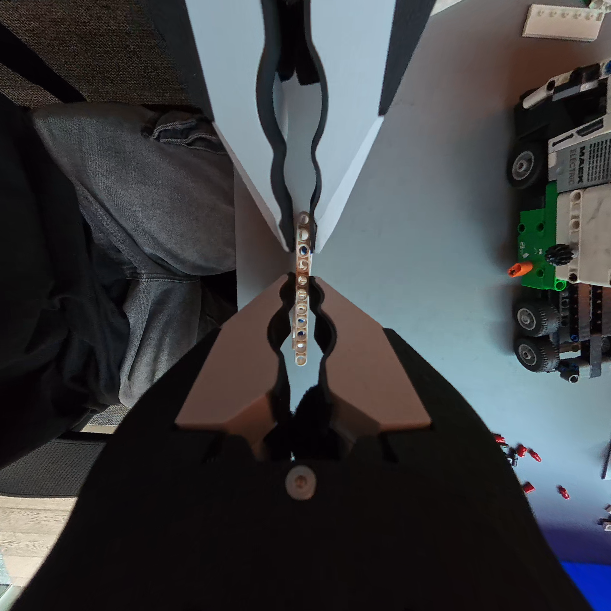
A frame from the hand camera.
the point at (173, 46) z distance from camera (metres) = 0.09
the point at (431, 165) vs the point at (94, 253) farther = point at (94, 253)
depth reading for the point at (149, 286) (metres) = 0.35
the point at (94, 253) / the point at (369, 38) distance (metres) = 0.34
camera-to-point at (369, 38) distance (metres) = 0.08
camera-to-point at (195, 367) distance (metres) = 0.08
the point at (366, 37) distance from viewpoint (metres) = 0.08
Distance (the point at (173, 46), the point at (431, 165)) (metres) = 0.18
